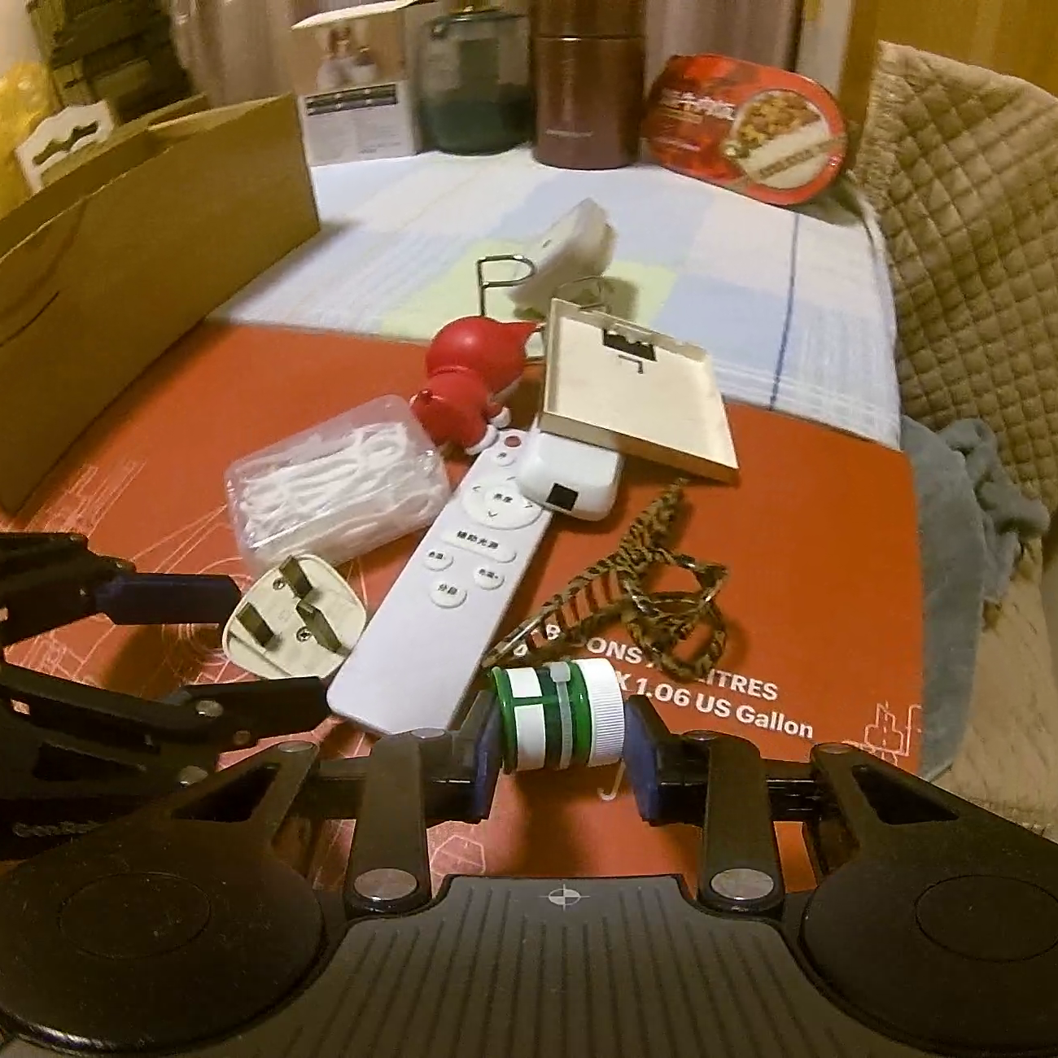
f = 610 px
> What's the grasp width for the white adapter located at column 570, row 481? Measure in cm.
I'd estimate 3.8 centimeters.
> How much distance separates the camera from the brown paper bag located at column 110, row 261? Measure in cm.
Maybe 25.7 centimeters.
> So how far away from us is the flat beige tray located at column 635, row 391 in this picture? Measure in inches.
The depth is 10.5 inches.
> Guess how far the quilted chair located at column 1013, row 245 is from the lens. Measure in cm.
It's 43.3 centimeters away.
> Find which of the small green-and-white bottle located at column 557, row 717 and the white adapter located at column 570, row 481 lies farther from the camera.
I'd go with the white adapter.
